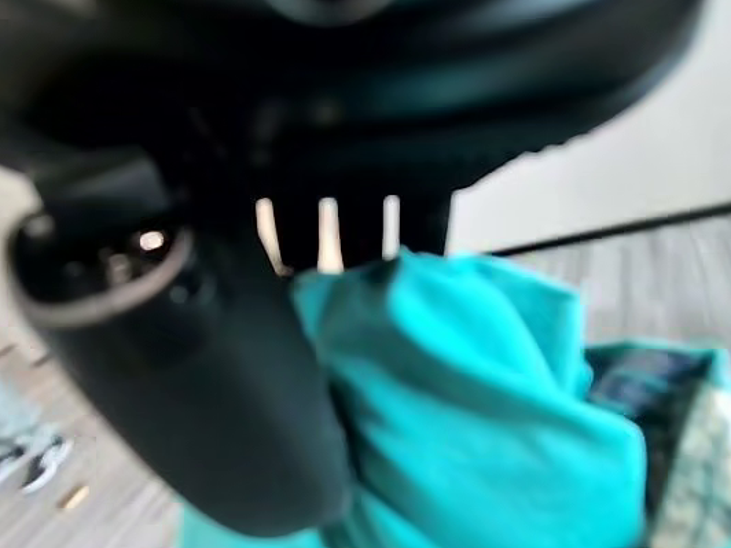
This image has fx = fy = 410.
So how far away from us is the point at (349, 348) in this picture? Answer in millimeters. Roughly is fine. 93
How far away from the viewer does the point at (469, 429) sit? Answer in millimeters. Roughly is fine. 88
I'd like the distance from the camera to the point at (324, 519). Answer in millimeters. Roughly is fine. 83
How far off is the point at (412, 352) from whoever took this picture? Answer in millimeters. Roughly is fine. 89
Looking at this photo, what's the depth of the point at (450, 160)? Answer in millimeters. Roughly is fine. 63
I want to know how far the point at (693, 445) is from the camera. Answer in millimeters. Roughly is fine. 96
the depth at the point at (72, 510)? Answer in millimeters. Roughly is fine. 1004
